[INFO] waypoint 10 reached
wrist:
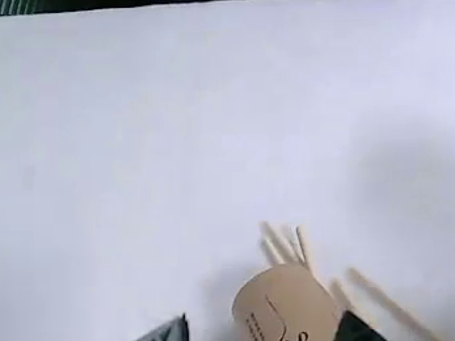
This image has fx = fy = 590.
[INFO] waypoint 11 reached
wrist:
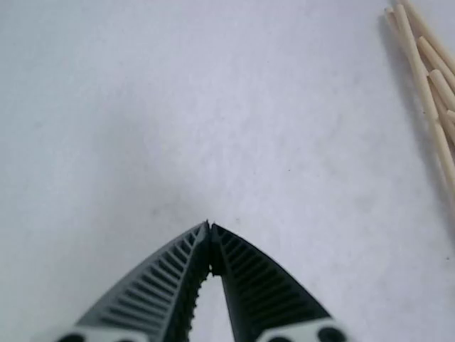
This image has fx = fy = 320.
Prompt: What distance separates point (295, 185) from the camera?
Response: 18.0 centimeters

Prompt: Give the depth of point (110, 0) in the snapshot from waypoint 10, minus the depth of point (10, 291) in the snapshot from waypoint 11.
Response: 68.0 centimeters

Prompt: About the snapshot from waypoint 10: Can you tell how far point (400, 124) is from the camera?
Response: 41.2 centimeters

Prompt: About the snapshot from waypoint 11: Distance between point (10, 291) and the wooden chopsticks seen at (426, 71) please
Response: 28.3 centimeters

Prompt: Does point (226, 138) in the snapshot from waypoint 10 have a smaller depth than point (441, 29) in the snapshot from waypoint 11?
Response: No

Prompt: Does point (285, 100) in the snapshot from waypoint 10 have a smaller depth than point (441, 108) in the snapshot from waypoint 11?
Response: No

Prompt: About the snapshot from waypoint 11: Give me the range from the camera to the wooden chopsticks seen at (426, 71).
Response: 18.2 centimeters

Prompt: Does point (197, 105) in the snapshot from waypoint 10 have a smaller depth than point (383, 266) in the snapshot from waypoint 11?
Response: No

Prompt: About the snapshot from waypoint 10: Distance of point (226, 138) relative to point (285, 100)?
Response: 5.1 centimeters

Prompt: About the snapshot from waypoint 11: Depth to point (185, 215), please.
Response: 19.0 centimeters

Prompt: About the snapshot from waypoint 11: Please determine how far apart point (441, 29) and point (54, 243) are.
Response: 26.8 centimeters

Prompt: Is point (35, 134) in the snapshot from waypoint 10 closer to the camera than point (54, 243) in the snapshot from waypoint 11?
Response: No

